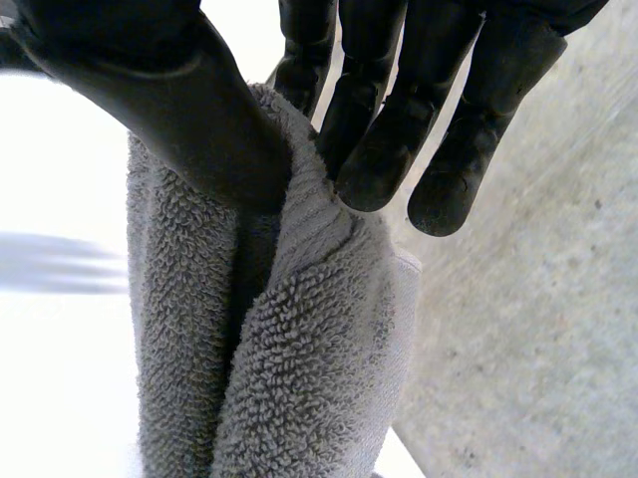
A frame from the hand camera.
(1) Which is the more distant of pixel (82, 117) and pixel (556, 73)? Use a full sentence.
Solution: Of pixel (82, 117) and pixel (556, 73), the one farther from the camera is pixel (82, 117).
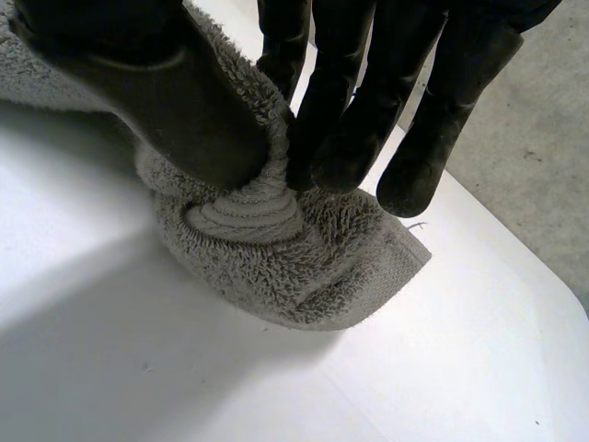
(2) Which is the more distant of pixel (42, 198) and pixel (440, 385)? Use a full sentence.
Solution: Of pixel (42, 198) and pixel (440, 385), the one farther from the camera is pixel (440, 385).
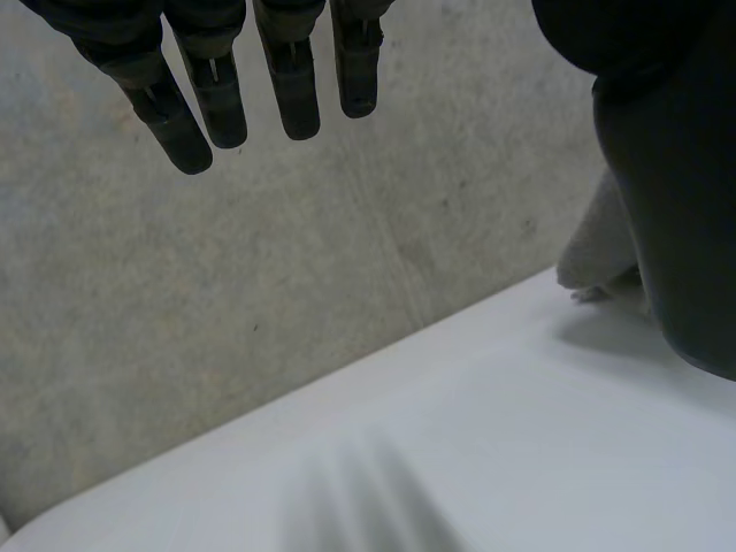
(3) Which is the more distant of pixel (422, 193) and pixel (82, 528)? Use a full sentence.
Solution: Of pixel (422, 193) and pixel (82, 528), the one farther from the camera is pixel (422, 193).
